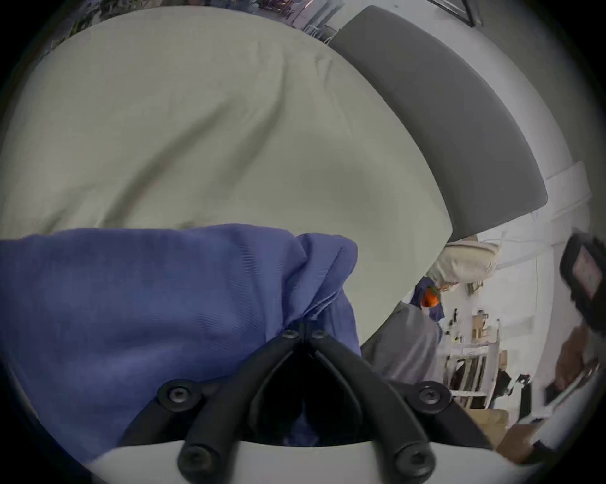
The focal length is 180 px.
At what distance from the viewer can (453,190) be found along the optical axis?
1.801 feet

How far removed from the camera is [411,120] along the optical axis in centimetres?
59.4

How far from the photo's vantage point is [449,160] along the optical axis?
526mm

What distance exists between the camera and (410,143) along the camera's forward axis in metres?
0.543

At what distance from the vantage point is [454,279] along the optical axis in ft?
1.775

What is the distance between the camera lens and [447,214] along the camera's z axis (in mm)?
570

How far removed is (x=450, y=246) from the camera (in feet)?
1.939

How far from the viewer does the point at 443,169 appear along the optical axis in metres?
0.560
